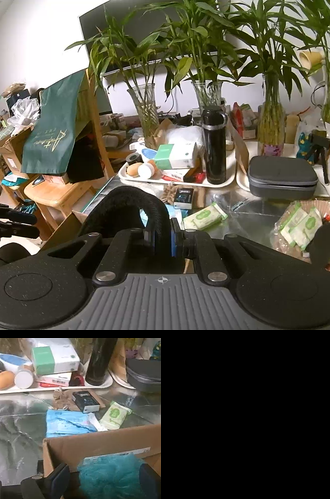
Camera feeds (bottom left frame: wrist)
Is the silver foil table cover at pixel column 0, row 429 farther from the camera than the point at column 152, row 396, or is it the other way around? It's the point at column 152, row 396.
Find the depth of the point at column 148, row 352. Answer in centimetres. It's about 79.6 cm away.
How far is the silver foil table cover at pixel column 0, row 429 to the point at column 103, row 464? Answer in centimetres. Best guess: 29.0 cm.
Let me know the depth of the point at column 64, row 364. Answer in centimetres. The point at column 64, row 364 sits about 55.8 cm away.
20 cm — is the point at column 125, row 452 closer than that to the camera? No.
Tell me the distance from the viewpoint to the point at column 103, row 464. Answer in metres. Close to 0.273 m.
